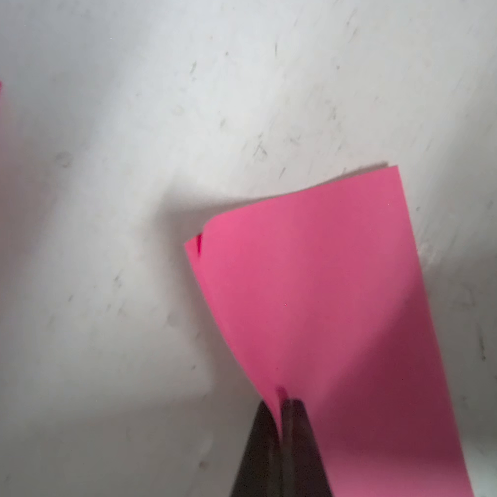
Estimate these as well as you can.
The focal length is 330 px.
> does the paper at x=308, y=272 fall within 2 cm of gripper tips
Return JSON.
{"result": false}
